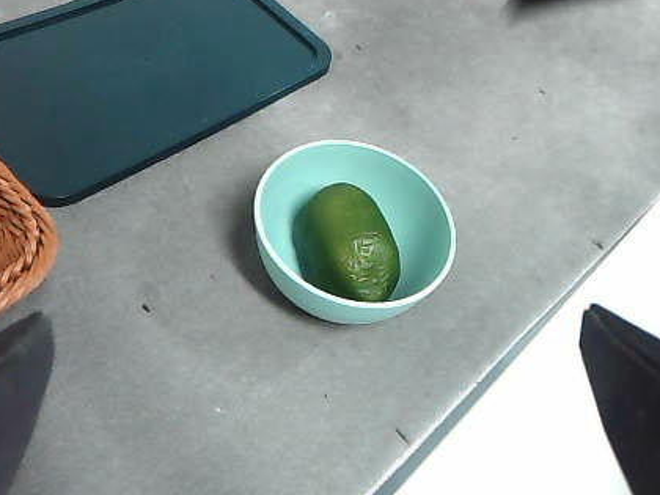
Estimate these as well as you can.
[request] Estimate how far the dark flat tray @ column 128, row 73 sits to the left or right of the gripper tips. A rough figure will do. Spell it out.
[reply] Left by fourteen centimetres
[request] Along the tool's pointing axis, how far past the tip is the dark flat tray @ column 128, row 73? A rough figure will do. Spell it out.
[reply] Forty-one centimetres
